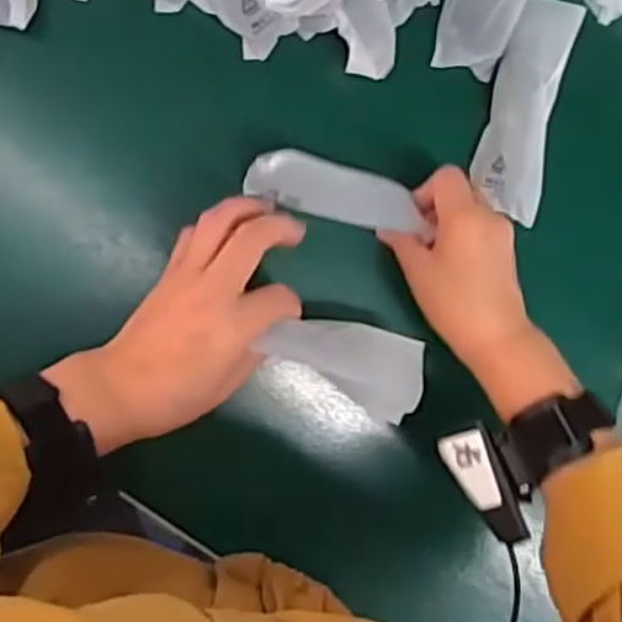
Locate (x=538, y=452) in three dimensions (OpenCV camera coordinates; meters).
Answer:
(0.128, 0.077, 0.454)

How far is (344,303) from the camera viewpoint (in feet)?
1.82

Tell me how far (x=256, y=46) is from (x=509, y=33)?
177 mm

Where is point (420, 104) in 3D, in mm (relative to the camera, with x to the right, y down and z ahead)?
(78, -148, 538)

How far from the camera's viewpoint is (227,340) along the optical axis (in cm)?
42.8

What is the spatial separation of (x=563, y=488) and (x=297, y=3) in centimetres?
32.9

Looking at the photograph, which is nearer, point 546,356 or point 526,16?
point 546,356

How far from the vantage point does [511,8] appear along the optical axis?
51.7 centimetres

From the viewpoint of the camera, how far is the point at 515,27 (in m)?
0.52

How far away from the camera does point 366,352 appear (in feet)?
1.58

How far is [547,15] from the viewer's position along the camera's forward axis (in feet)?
1.67

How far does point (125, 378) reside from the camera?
42.1cm

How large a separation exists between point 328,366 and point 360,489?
0.435ft

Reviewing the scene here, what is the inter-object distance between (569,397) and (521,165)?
0.17m

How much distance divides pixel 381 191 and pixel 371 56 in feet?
0.30

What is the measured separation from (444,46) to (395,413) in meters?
0.26

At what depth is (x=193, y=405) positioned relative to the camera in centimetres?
43.6

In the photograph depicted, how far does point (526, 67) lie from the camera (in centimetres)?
52.5

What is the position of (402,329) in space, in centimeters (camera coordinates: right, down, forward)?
(6.5, 1.0, 55.8)
